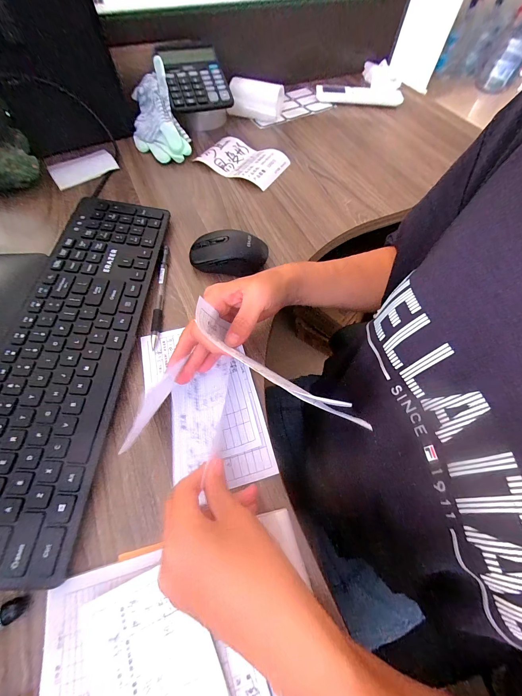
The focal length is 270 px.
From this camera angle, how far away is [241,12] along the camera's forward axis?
0.53 metres

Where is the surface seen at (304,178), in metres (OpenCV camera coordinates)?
(0.077, -0.305, 0.480)

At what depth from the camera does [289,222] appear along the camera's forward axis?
412 millimetres

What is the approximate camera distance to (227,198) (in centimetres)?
43.8

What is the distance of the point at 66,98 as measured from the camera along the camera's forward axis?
44.4 cm

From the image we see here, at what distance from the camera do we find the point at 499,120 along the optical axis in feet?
0.59

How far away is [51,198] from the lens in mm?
423

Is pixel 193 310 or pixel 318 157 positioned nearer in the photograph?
pixel 193 310

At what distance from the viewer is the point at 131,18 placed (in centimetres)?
49.5

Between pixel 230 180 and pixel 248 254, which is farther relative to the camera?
pixel 230 180

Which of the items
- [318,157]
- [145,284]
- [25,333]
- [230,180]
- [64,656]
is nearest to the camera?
[64,656]

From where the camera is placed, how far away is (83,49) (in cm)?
40.7

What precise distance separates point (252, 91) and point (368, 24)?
1.163ft

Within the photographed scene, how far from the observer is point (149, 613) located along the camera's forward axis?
194 mm

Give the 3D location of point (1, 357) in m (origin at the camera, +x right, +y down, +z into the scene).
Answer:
(-0.254, 0.010, 0.261)

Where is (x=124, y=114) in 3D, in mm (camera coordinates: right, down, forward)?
(-264, -451, 516)

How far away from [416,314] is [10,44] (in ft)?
2.15

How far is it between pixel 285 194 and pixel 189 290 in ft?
0.82

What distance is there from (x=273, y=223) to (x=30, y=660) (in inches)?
19.78

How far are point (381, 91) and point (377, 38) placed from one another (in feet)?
0.43

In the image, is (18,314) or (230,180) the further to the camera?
(230,180)

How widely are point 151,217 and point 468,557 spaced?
0.47 metres

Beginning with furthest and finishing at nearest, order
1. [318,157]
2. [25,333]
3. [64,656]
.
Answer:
[318,157] → [25,333] → [64,656]
